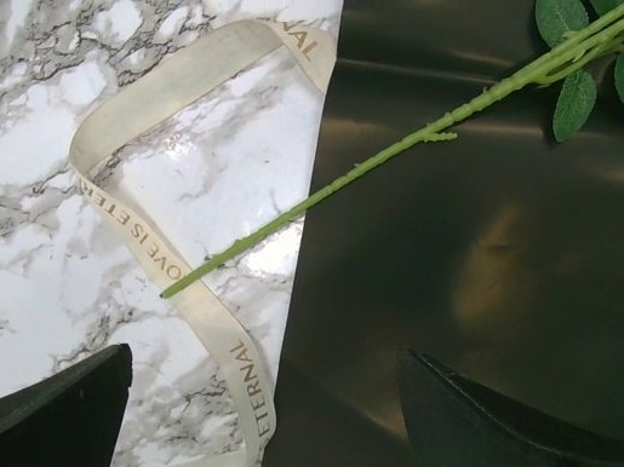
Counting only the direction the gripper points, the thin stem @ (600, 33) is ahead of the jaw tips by 0.125 m.
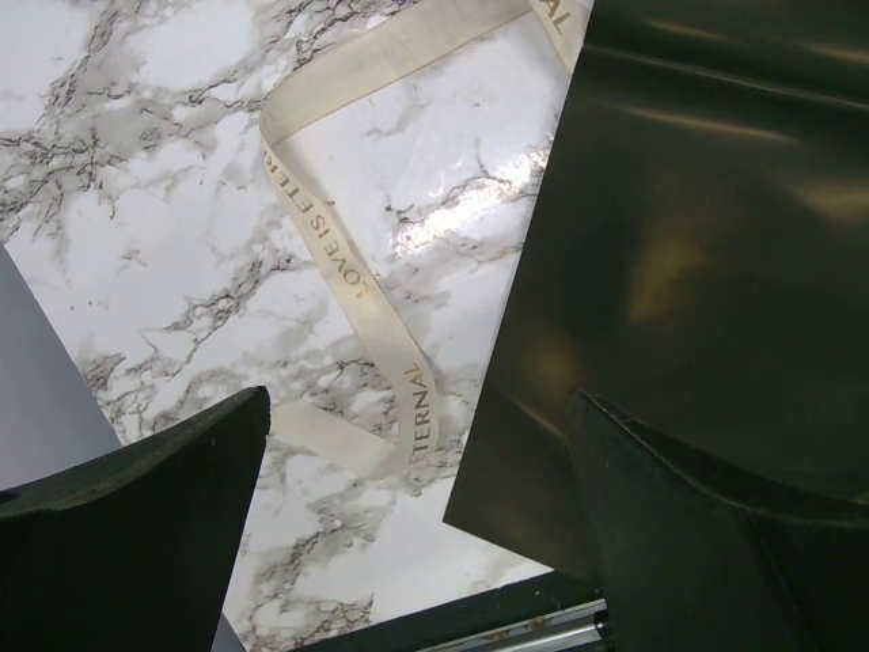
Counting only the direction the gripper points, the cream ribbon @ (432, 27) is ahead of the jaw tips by 0.192 m.
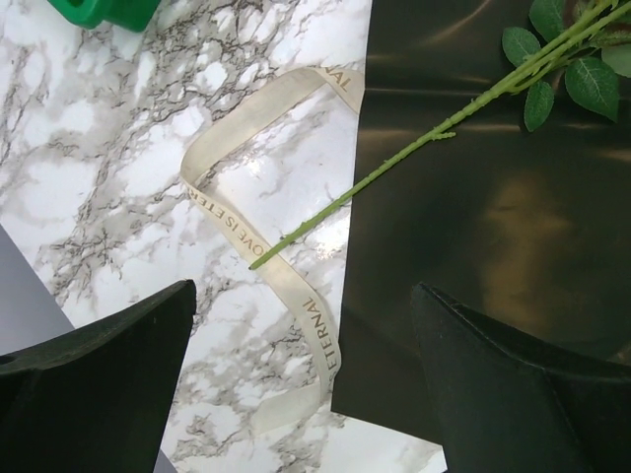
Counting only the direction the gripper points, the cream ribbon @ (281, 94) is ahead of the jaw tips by 0.195 m.
